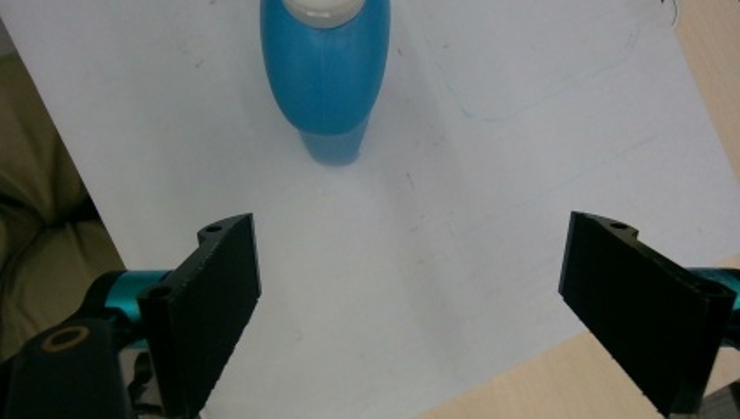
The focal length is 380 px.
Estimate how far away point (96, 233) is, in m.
0.456
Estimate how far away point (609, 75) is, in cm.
32.4
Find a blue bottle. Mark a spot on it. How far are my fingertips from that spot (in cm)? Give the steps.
Where the fingertips would meet: at (399, 231), depth ≈ 11.2 cm
Blue bottle: at (327, 74), depth ≈ 14.5 cm
Forward = object depth − fingertip depth = 14.5 − 11.2 = 3.3 cm
Right of the fingertips ≈ -2.5 cm
Down from the fingertips ≈ -5.8 cm
Total distance = √(forward² + right² + down²) = √(3.3² + (-2.5)² + (-5.8)²) = 7.1 cm
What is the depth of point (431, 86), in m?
0.315
